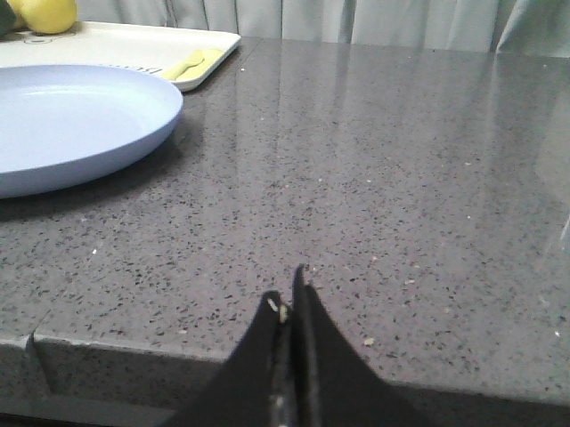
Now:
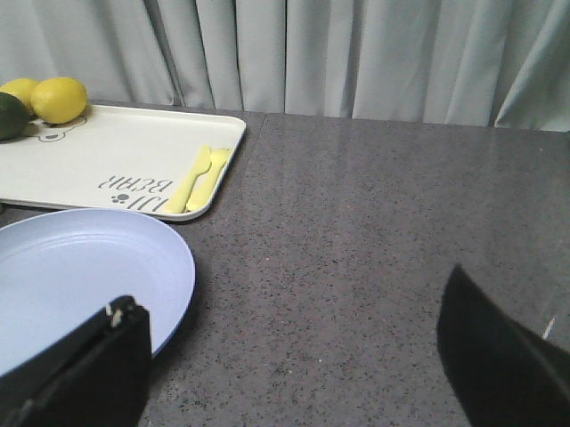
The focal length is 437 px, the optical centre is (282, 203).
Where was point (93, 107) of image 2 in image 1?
[83, 23]
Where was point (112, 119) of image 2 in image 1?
[102, 32]
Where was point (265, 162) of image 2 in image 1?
[261, 64]
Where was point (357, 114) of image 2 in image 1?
[356, 40]
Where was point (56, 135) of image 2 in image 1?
[42, 40]
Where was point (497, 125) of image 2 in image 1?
[499, 51]
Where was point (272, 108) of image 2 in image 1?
[269, 33]
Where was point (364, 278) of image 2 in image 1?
[367, 133]
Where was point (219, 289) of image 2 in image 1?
[209, 135]
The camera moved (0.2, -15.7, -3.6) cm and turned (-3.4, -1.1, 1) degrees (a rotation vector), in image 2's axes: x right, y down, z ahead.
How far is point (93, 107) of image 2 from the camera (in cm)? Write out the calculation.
In image 1: (83, 23)
Lens distortion: small
Corrected for the turn = (83, 23) rotated by (3.4, 1.1, -1) degrees = (85, -3)
Shift in y = -3 - 107 = -110 px
Pixels from centre = -3 - 203 = -206 px
Depth = (focal length * move down - pixels from centre * move ahead) / shift = (437 * (-15.7) - (-206) * (-3.6)) / (-110) = (-6860.9 - 741.6) / (-110) = -7602.5 / (-110) = 69.1 cm
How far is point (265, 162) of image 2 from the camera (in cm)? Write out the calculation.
In image 1: (261, 64)
Lens distortion: small
Corrected for the turn = (261, 64) rotated by (3.4, 1.1, -1) degrees = (266, 35)
Shift in y = 35 - 162 = -127 px
Pixels from centre = 35 - 203 = -168 px
Depth = (focal length * move down - pixels from centre * move ahead) / shift = (437 * (-15.7) - (-168) * (-3.6)) / (-127) = (-6860.9 - 604.8) / (-127) = -7465.7 / (-127) = 58.8 cm
